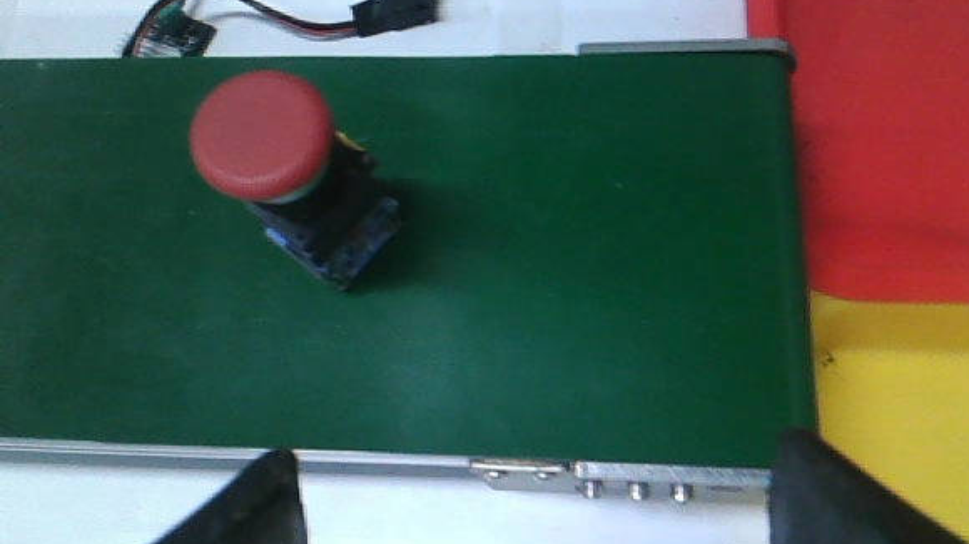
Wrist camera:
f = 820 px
In the wrist camera image, pointing straight at the red tray at (923, 7) requires the gripper to move up.
The left-right offset of the red tray at (923, 7) with respect to the end effector is 175 millimeters right.
In gripper coordinates, the offset from the fingertips to the red button at (261, 132) is 73 millimeters left, 31 millimeters up and 115 millimeters forward.
Looking down the gripper's axis, the fingertips are behind the red tray at (923, 7) by 303 millimeters.
